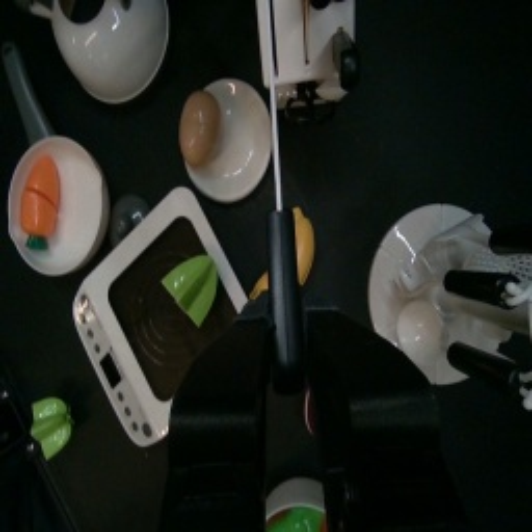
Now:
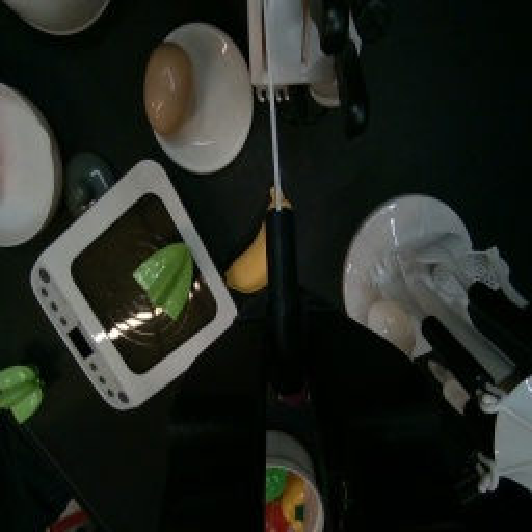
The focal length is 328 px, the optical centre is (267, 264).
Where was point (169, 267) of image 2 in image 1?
[194, 273]
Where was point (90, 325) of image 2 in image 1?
[121, 349]
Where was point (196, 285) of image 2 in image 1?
[221, 302]
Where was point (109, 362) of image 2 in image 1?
[135, 389]
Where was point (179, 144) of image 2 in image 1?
[208, 177]
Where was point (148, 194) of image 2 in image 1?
[180, 217]
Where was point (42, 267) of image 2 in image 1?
[83, 292]
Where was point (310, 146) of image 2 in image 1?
[326, 170]
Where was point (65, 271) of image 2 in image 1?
[103, 295]
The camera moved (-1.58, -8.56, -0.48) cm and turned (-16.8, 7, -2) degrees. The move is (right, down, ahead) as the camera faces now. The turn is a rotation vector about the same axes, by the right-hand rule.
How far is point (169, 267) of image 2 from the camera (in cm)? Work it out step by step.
In image 1: (194, 273)
Lens distortion: small
Corrected for the turn = (194, 273) rotated by (16.8, -7, 2) degrees = (148, 170)
Parallax in y = 170 - 267 = -97 px
Pixels from centre = 170 - 264 = -94 px
Depth = (focal length · move down - pixels from centre · move ahead) / parallax = (328 · (-8.56) - (-94) · (-0.48)) / (-97) = (-2807.68 - 45.12) / (-97) = -2852.8 / (-97) = 29.4 cm
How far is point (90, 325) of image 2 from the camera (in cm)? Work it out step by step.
In image 1: (121, 349)
Lens distortion: small, but non-square pixels can throw off triangulation
Depth ≈ 33.4 cm
